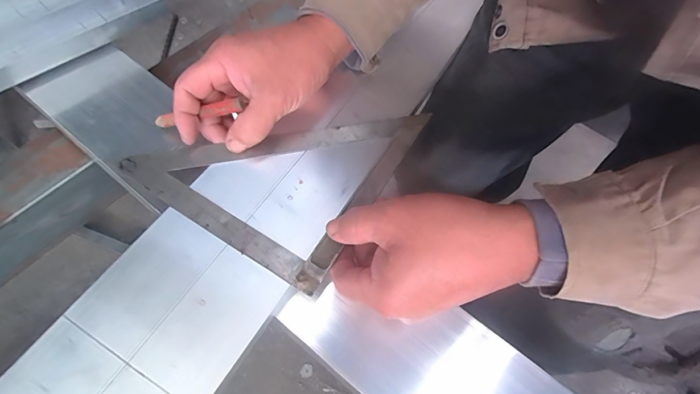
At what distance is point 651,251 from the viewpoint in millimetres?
196

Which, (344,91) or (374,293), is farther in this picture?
(344,91)

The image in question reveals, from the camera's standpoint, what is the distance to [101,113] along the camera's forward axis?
359mm

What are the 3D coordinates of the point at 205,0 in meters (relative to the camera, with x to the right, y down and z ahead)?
(-0.530, -0.719, 1.299)

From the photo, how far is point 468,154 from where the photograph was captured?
1.261 ft

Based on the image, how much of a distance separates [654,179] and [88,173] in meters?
0.531

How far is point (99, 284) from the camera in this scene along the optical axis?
0.844 ft

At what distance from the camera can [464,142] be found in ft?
1.259

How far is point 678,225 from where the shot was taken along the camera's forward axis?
0.640ft

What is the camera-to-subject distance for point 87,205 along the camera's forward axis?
17.38 inches

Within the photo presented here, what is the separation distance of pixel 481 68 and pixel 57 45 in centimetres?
44.0

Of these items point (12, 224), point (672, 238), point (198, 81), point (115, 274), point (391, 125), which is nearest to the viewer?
point (672, 238)

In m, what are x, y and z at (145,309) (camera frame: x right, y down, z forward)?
(-0.147, 0.081, 0.255)

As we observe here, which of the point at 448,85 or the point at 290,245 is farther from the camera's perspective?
the point at 448,85

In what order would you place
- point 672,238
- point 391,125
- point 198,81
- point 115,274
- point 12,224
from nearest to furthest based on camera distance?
point 672,238 → point 115,274 → point 198,81 → point 391,125 → point 12,224

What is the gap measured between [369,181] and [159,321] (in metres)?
0.191

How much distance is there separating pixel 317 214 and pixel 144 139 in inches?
7.58

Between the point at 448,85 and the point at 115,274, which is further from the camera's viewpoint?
the point at 448,85

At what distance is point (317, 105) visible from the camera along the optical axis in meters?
0.347

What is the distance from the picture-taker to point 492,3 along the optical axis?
0.404 m

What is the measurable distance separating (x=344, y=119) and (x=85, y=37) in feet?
0.940

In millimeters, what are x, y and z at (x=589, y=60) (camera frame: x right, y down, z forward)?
(236, -135, 350)

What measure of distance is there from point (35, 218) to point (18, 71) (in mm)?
155
